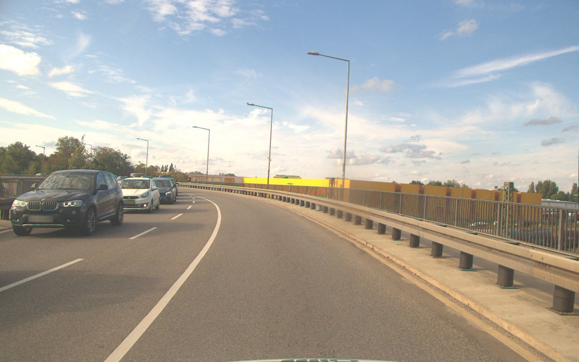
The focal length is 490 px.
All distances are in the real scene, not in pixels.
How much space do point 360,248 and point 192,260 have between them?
12.6 feet

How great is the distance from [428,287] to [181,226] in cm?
999

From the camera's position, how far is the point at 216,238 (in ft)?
41.0

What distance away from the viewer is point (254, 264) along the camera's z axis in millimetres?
8808

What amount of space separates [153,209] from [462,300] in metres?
17.2

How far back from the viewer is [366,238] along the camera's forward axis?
1244 cm

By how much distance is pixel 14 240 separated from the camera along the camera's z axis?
1164 cm

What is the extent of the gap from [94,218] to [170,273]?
609cm

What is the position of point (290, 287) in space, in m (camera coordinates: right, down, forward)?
(-0.06, 1.47, 6.85)

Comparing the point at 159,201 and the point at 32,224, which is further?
the point at 159,201

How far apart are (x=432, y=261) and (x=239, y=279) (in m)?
3.65

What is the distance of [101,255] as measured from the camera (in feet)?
31.5

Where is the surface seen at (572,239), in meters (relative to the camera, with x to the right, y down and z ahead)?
(5.51, 1.17, 9.64)

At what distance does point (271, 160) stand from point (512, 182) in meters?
27.5

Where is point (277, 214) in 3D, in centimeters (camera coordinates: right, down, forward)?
(-73, 152, 2157)

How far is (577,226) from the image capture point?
9.49 m

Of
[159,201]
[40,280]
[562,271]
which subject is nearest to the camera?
[562,271]

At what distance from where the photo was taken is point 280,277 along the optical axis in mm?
7611

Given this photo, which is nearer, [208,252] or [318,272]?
[318,272]

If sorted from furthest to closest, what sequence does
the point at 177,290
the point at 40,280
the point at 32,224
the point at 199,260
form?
the point at 32,224 → the point at 199,260 → the point at 40,280 → the point at 177,290

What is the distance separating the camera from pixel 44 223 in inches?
447

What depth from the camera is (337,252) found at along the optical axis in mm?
10507

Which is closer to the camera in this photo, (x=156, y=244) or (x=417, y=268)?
(x=417, y=268)
